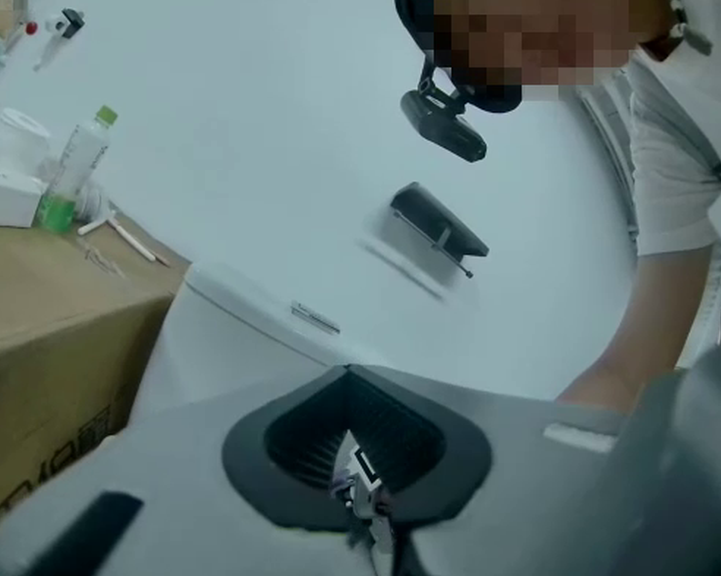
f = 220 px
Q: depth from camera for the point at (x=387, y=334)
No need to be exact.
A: 61 centimeters
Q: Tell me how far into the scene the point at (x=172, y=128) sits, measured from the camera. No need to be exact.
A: 36 centimeters
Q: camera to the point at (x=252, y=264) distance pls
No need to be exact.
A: 48 centimeters
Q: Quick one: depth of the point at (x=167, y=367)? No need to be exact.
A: 23 centimeters
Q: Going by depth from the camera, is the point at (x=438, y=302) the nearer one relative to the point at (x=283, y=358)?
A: no
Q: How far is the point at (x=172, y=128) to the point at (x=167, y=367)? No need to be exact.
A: 57 centimeters
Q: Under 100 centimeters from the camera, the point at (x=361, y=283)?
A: yes
